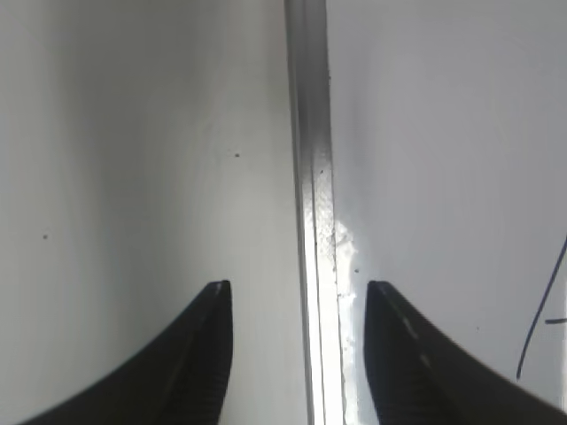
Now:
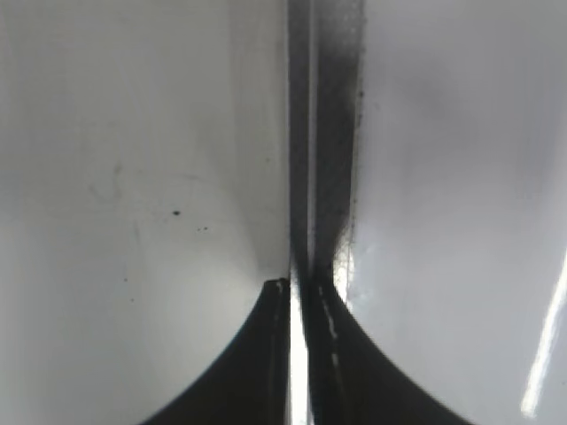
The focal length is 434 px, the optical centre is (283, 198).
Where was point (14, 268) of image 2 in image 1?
[145, 184]
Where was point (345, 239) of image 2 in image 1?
[315, 155]
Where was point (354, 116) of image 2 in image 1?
[314, 91]
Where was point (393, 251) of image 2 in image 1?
[340, 160]
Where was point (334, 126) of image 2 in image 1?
[305, 96]
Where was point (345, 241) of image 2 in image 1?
[315, 156]
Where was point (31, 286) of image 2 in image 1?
[152, 194]
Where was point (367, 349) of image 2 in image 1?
on the gripper
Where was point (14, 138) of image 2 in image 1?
[155, 112]
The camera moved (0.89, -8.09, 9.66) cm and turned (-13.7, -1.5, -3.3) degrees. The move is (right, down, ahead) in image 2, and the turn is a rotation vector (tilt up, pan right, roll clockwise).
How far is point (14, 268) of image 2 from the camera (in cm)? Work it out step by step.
Same point in image 1: (145, 184)
Lens distortion: small
Without the rotation = (145, 184) rotated by (13.7, 1.5, 3.3) degrees = (156, 70)
Parallax in y = 70 - 268 = -198 px
Pixels from centre = 70 - 198 = -128 px
Depth = (focal length * move down - pixels from centre * move ahead) / parallax = (434 * (-8.09) - (-128) * 9.66) / (-198) = (-3511.06 - (-1236.48)) / (-198) = -2274.58 / (-198) = 11.5 cm
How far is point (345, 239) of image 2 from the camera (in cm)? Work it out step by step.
Same point in image 1: (315, 155)
Lens distortion: small
Without the rotation = (315, 155) rotated by (13.7, 1.5, 3.3) degrees = (334, 48)
Parallax in y = 48 - 239 = -191 px
Pixels from centre = 48 - 198 = -150 px
Depth = (focal length * move down - pixels from centre * move ahead) / parallax = (434 * (-8.09) - (-150) * 9.66) / (-191) = (-3511.06 - (-1449)) / (-191) = -2062.06 / (-191) = 10.8 cm
